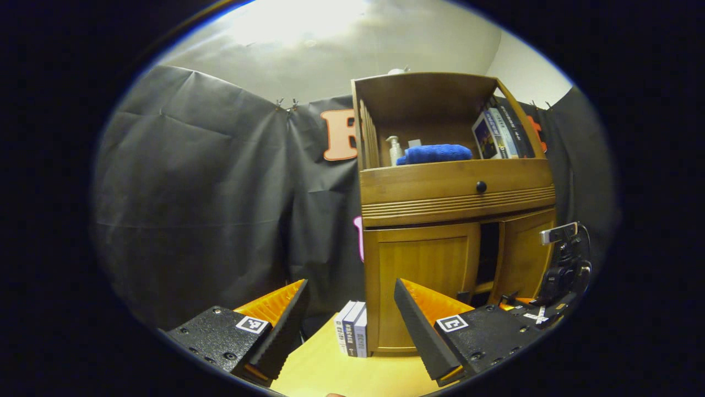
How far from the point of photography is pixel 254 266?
0.505 meters

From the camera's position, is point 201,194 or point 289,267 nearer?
point 201,194

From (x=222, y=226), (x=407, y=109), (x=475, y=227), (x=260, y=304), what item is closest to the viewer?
(x=260, y=304)

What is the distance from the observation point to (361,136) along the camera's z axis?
467 mm

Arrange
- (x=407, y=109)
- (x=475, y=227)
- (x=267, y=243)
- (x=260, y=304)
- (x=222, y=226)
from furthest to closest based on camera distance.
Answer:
(x=407, y=109)
(x=267, y=243)
(x=222, y=226)
(x=475, y=227)
(x=260, y=304)

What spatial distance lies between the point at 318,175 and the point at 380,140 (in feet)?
1.146

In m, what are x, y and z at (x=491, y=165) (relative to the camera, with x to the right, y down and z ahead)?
(0.322, -0.089, 0.307)

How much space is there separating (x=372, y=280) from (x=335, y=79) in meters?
1.285

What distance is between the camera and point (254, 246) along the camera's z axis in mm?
523

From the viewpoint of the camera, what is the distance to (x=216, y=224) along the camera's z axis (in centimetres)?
42.9

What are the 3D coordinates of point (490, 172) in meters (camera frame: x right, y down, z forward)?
(0.316, -0.069, 0.307)

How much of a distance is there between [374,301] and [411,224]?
245mm

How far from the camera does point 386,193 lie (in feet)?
1.266

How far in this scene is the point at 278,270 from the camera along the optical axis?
1.998 feet

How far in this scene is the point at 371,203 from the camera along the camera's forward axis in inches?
15.54

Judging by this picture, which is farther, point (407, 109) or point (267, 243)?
point (407, 109)

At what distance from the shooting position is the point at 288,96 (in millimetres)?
977

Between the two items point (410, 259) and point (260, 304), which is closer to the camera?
point (260, 304)

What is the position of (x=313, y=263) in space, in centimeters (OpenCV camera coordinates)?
(-16.7, 31.3, 70.0)

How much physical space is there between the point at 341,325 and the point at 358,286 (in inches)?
12.17

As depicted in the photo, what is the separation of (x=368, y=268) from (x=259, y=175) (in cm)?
54.6

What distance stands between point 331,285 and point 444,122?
102.0 centimetres

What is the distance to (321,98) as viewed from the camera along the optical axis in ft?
3.176
